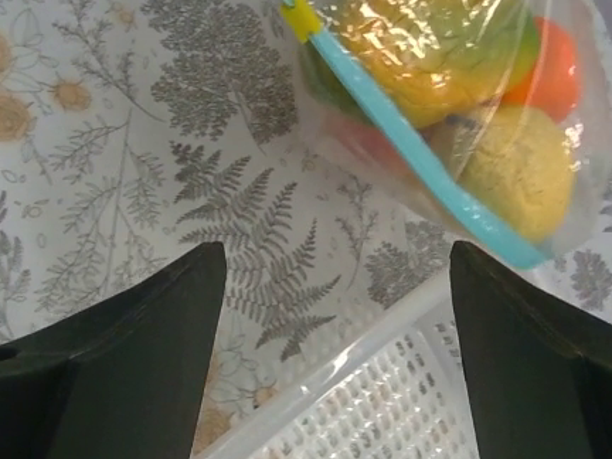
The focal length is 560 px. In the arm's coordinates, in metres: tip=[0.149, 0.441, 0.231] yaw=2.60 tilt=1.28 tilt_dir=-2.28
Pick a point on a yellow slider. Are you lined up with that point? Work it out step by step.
Yellow slider: at (298, 16)
Going straight down, the gripper lands at: (158, 328)
Error right in the picture ~ -0.005 m, ignoring height (the point only appears right of the landing spot because of the viewpoint)
Error up in the picture ~ 0.087 m
Picture right, in the arm's axes = (cos(yaw), sin(yaw)) = (cos(2.60), sin(2.60)) = (-0.857, 0.516)
Picture up, in the arm's axes = (-sin(yaw), cos(yaw)) = (-0.516, -0.857)
Move = error right * picture right + error up * picture up = -0.005 * (-0.857, 0.516) + 0.087 * (-0.516, -0.857) = (-0.041, -0.077) m
New position = tip + move = (0.149, 0.441) + (-0.041, -0.077) = (0.108, 0.364) m
Distance to move = sqrt((-0.041)**2 + (-0.077)**2) = 0.087 m
Lined up (within 0.02 m)? 0.087 >= 0.02, so no
